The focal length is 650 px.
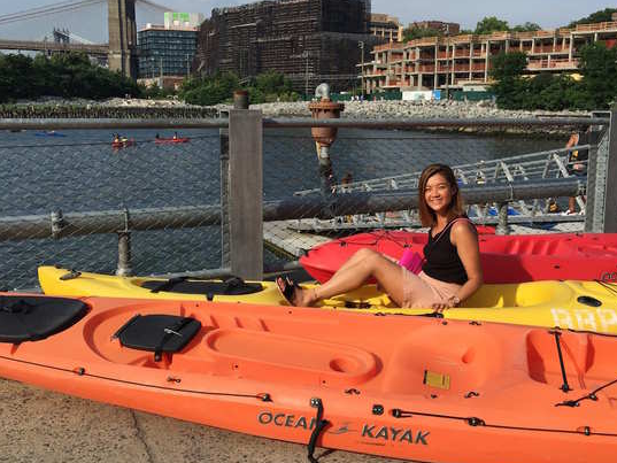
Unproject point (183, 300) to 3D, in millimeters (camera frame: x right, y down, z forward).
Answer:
(-729, 402, 3875)

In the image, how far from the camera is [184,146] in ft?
22.1

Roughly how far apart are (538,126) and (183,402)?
4327 millimetres

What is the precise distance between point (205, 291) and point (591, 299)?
92.0 inches

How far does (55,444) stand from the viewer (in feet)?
9.48

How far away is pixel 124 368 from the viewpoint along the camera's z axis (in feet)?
9.79

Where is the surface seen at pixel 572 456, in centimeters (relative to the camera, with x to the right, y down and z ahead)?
(101, 86, 245)

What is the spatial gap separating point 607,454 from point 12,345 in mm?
2682

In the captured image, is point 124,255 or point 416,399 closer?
point 416,399

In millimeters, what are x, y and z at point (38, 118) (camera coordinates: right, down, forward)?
(-1752, -733, 4348)

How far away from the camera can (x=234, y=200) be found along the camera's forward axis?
4.91 meters

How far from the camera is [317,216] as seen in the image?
17.6 feet

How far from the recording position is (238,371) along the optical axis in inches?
123

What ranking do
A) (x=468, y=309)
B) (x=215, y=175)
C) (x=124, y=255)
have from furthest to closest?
1. (x=215, y=175)
2. (x=124, y=255)
3. (x=468, y=309)

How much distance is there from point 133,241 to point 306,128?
10.8 m

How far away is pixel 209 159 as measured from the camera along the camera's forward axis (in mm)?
5773

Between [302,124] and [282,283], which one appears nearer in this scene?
[282,283]

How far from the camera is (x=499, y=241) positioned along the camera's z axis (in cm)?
521

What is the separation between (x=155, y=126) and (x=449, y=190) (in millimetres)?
2037

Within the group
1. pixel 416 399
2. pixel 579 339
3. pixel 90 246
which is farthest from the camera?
pixel 90 246

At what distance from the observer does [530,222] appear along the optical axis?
36.9ft

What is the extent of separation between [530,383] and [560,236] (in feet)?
9.45

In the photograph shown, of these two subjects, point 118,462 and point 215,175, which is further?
point 215,175
